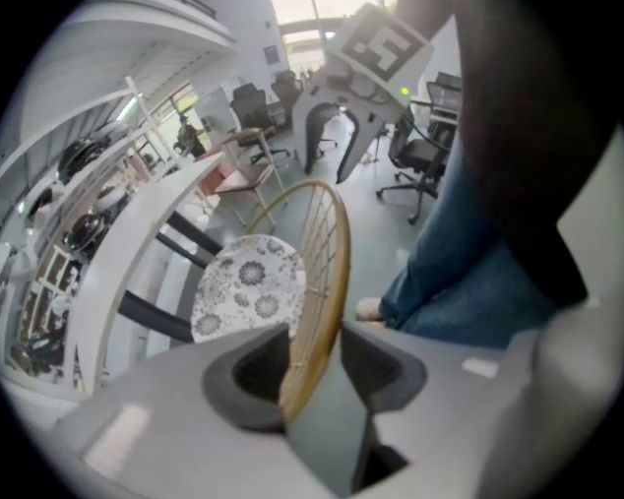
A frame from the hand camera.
depth at the spot at (332, 133) (meters)	2.334
z offset the spot at (271, 164) from the spot at (295, 123) (meters)	0.859
farther one between the spot at (190, 276) and the spot at (337, 137)	spot at (337, 137)
distance camera to the spot at (300, 175) (meters)	1.588
the spot at (354, 149) depth estimate (meters)	0.151
